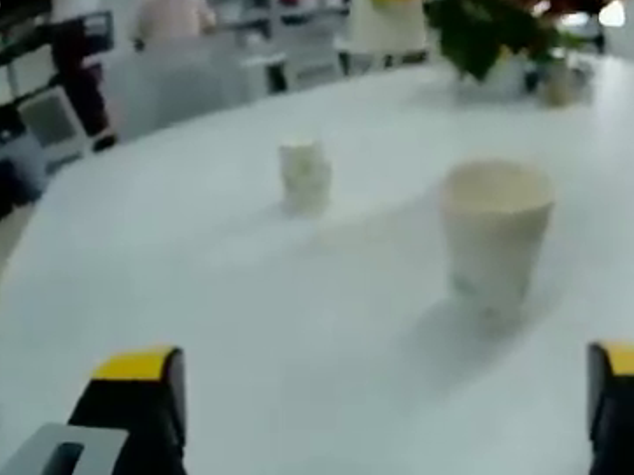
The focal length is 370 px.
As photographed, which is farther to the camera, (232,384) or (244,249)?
(244,249)

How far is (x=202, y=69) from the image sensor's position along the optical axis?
1048 mm

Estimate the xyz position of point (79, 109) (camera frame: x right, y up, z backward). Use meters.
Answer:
(-1.320, 0.624, -1.640)

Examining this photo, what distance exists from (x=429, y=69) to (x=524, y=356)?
1.285 meters

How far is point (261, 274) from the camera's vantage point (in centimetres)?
35.0

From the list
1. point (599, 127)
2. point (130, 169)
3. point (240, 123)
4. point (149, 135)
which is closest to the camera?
point (599, 127)

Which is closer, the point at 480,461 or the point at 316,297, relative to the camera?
the point at 480,461

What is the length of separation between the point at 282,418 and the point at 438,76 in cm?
115.7

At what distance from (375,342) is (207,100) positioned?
3.400 ft

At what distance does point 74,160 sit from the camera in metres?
1.712

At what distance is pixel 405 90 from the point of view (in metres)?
0.955

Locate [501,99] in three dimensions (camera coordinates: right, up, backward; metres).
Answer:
(0.419, 0.313, -0.735)

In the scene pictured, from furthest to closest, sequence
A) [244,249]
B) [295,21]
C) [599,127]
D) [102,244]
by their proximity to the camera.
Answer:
[295,21], [599,127], [102,244], [244,249]

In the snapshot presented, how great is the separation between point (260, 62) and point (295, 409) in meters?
2.944

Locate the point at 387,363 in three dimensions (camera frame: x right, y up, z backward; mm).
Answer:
(45, -85, -238)

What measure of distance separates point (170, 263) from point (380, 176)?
11.39 inches

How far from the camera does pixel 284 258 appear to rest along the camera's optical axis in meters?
0.366

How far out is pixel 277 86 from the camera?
2845mm

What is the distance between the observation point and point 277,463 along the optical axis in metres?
0.188

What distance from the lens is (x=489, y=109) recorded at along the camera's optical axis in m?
0.694

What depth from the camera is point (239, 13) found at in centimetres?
435.2

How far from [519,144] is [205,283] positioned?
19.17 inches

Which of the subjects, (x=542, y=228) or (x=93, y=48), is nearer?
(x=542, y=228)
